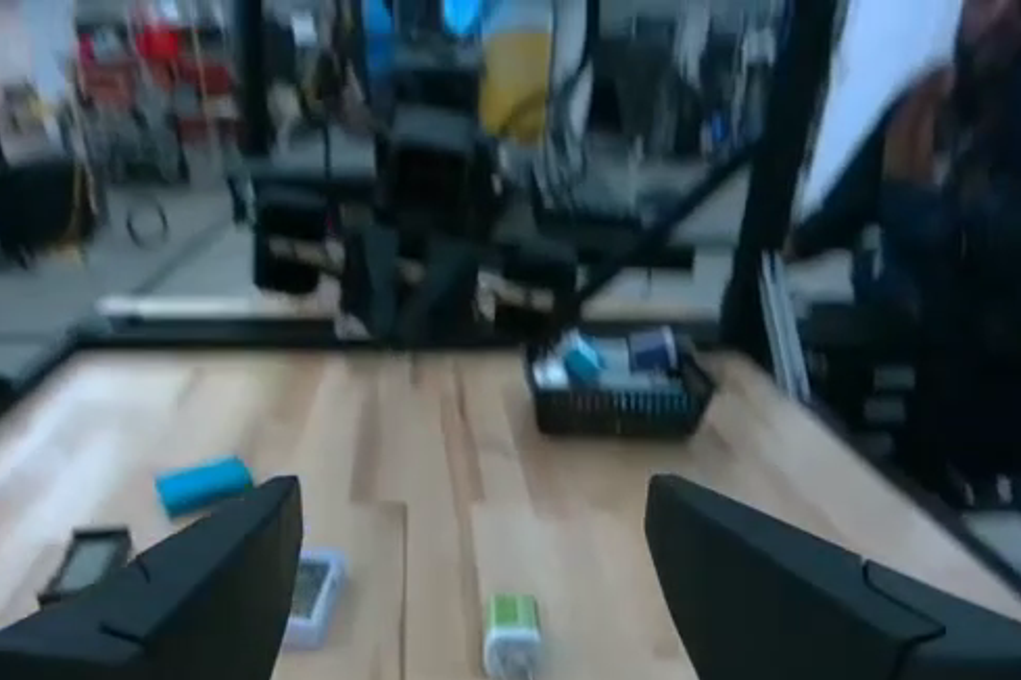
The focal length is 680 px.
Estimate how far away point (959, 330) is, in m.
0.74
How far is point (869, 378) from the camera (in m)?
0.74
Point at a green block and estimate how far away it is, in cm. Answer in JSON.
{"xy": [514, 639], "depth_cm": 32.9}
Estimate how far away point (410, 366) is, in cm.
69.8
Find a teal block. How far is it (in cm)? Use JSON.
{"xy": [205, 484], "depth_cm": 47.3}
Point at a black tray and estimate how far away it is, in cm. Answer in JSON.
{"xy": [621, 386], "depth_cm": 54.4}
